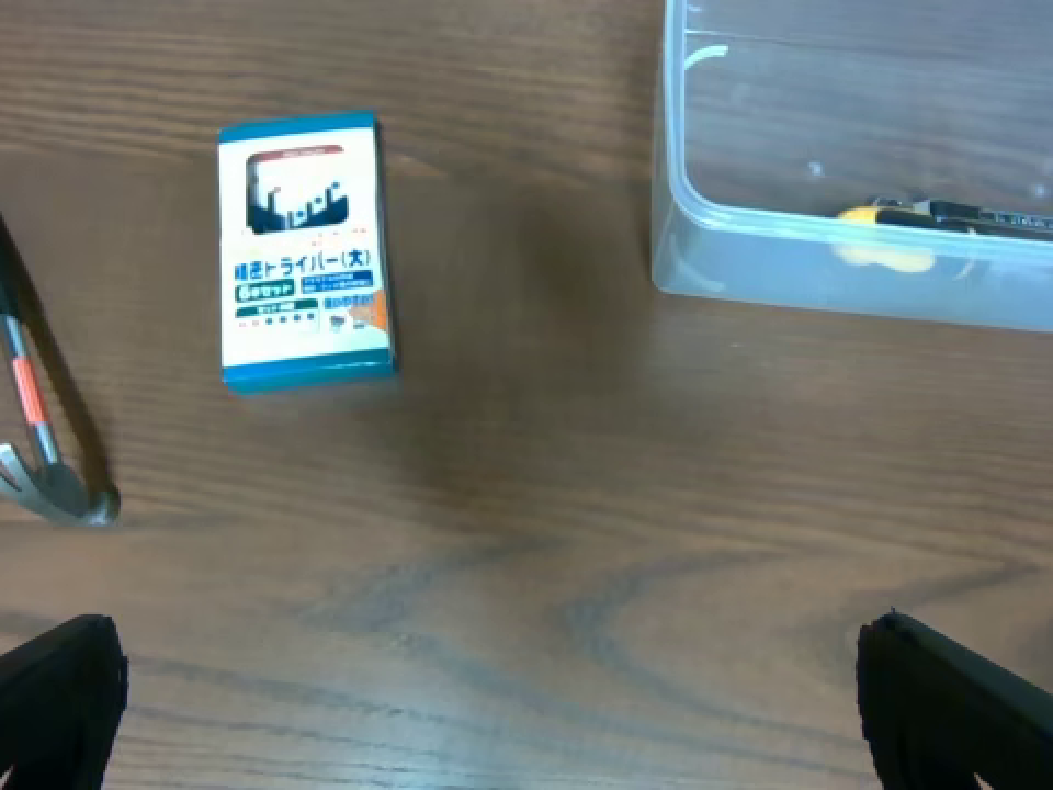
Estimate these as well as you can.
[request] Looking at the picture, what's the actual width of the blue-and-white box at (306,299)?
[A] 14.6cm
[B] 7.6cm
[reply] B
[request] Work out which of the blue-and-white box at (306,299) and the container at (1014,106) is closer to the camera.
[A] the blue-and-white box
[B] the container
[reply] A
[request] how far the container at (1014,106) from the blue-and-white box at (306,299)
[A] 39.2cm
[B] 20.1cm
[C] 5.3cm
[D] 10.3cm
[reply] A
